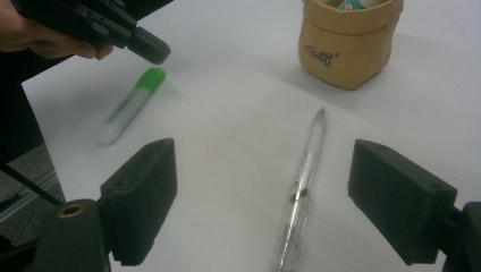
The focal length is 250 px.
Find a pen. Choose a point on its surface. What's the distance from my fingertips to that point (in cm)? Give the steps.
Where the fingertips would meet: at (259, 150), depth ≈ 11.2 cm
Pen: at (116, 122), depth ≈ 26.5 cm
Ahead = object depth - fingertip depth = 26.5 - 11.2 = 15.3 cm
Right of the fingertips ≈ -14.2 cm
Down from the fingertips ≈ -2.1 cm
Straight-line distance = √(ahead² + right² + down²) = √(15.3² + (-14.2)² + (-2.1)²) = 21.0 cm
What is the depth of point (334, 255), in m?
0.150
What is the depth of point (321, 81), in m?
0.251
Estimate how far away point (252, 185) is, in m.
0.193
